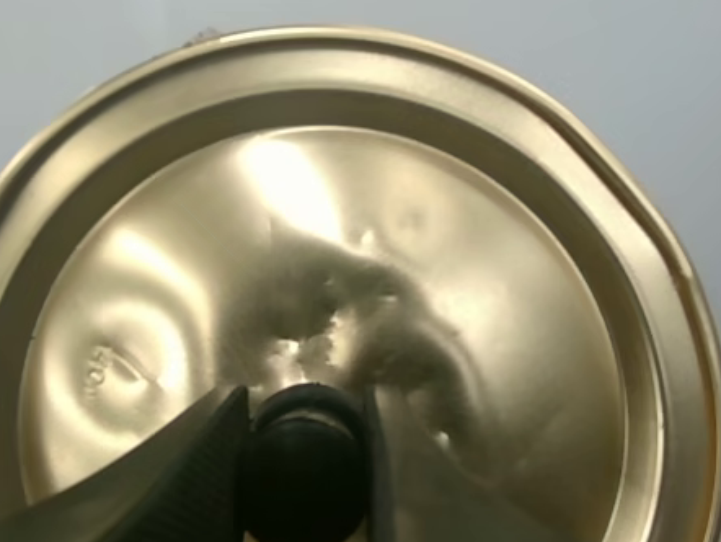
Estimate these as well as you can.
Seen from the camera, the point at (703, 196) lies at a depth of 41.5cm.
The point at (25, 74) lies at roughly 43.0cm from the camera.
Looking through the camera, the point at (38, 26) is about 43.0cm away.
The real-world distance between the point at (605, 110) and the point at (692, 64) is approximately 6.7cm.
The camera is separated from the point at (129, 43) by 43.0cm.
The z-distance from the camera to the point at (692, 64) is 41.4cm.
The Euclidean distance from the point at (129, 43) to the point at (703, 196) measures 40.1cm.
Looking through the camera, the point at (604, 74) is about 41.6cm away.
